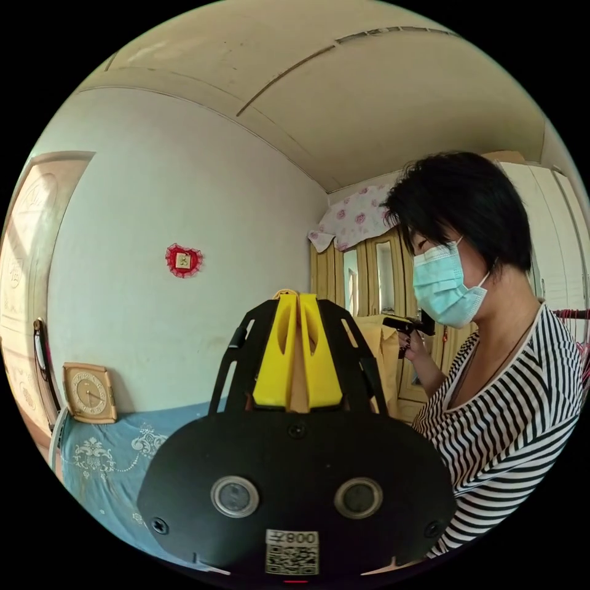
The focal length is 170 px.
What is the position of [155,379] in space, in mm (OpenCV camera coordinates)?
(-1168, 657, 1054)

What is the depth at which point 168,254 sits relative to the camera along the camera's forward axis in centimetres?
121.6

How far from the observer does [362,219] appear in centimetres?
209.1

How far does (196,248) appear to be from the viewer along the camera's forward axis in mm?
1410

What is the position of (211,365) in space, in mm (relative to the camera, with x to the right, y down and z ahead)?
(-802, 622, 1458)

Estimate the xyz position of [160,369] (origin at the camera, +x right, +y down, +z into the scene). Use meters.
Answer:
(-1.135, 0.577, 1.099)

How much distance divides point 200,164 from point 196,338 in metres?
1.81

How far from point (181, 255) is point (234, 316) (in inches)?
30.66

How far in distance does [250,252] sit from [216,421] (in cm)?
195.5

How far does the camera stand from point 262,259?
1.98 meters

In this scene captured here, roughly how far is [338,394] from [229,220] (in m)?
1.96

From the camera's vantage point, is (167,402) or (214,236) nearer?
(167,402)

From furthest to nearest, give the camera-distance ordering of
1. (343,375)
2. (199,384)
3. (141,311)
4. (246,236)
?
1. (246,236)
2. (199,384)
3. (141,311)
4. (343,375)

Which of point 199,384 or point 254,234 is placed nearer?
point 199,384

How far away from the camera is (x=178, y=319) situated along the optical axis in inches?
50.24

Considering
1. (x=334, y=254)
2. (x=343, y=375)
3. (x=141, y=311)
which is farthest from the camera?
(x=334, y=254)

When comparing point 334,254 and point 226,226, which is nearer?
point 226,226

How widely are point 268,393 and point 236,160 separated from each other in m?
2.53

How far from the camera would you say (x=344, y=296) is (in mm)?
2311

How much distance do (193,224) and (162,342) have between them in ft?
3.59

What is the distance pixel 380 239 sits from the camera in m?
2.02

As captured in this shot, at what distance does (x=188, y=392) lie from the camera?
49.29 inches

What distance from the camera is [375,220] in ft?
6.41
